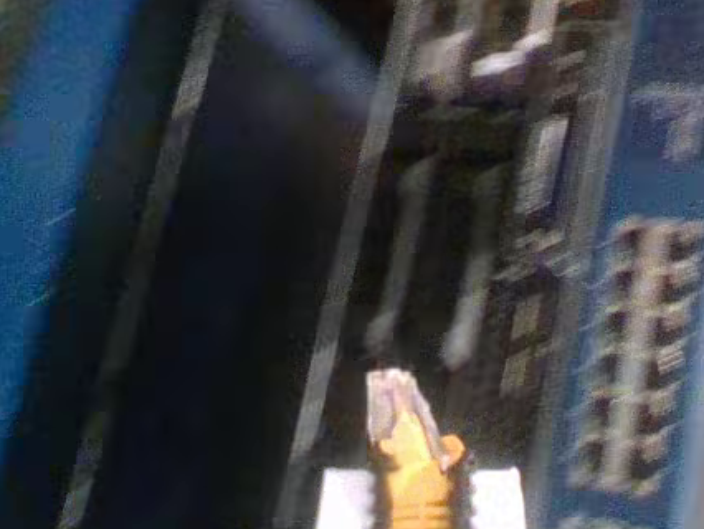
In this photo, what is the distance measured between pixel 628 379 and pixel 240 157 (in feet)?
0.667

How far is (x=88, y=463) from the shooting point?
399 mm

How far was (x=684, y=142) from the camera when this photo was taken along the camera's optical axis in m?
0.325

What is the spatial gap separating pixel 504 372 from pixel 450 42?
0.116 m

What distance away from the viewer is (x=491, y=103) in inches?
13.43

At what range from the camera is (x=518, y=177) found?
1.099 ft

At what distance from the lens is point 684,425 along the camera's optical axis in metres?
0.314

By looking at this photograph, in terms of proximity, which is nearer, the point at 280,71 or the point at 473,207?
the point at 473,207

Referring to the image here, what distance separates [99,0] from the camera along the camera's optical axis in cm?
38.0

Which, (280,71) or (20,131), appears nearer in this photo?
(20,131)

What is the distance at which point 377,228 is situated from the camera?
1.137 feet

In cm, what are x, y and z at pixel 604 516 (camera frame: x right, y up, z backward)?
(8.0, -8.1, -31.6)

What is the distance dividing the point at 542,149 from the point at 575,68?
0.098 ft

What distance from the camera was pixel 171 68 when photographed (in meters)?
0.411

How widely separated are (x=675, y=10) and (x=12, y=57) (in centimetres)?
21.9

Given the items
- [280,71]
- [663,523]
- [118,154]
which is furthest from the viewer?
[280,71]

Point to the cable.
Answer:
(415, 503)

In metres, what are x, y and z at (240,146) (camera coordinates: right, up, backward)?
(-0.048, 0.051, -0.444)
